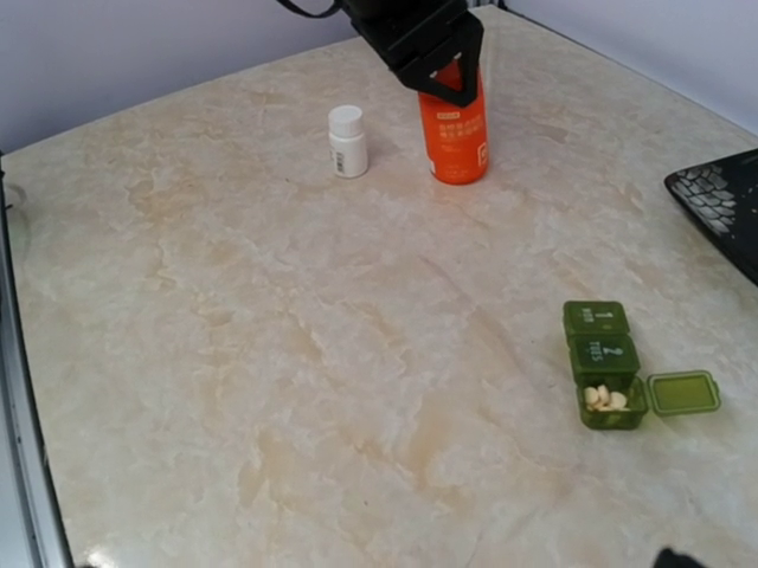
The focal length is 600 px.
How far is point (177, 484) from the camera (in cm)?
33.2
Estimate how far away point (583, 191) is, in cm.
50.9
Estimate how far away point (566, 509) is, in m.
0.309
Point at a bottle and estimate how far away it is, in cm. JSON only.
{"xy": [346, 118], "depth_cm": 50.4}
